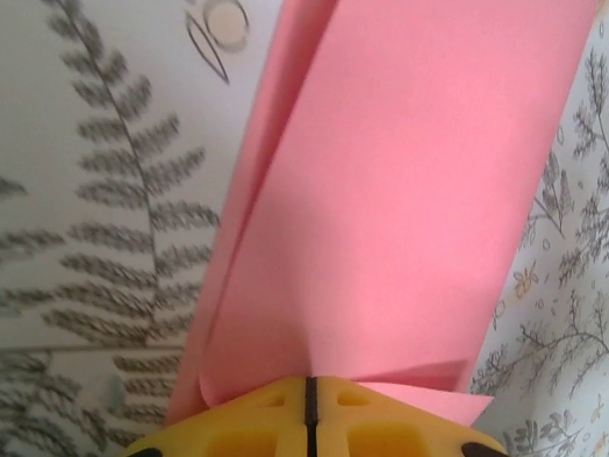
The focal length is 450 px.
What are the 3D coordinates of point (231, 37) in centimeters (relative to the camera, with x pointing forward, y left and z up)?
(6.8, 1.1, 2.9)

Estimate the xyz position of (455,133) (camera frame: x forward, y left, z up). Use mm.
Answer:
(106, -35, 22)

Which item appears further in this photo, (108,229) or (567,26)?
(567,26)

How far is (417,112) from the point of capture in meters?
0.097

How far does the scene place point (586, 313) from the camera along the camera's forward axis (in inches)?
7.80

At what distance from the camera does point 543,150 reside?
135 millimetres

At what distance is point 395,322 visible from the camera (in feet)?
0.354

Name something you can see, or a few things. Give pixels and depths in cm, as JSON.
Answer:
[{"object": "paper", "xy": [415, 184], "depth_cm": 10.1}]

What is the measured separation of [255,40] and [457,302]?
8.8 cm

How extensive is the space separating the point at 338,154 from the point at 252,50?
25mm

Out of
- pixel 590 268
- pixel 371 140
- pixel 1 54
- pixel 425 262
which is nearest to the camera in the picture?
pixel 1 54

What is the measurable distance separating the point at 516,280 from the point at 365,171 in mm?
84

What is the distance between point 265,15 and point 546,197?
116mm

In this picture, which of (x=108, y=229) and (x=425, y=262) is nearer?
(x=108, y=229)

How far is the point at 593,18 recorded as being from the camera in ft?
0.451

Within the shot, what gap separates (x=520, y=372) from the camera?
0.545 ft

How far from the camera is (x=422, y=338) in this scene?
0.117m

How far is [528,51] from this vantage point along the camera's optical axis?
0.384 ft
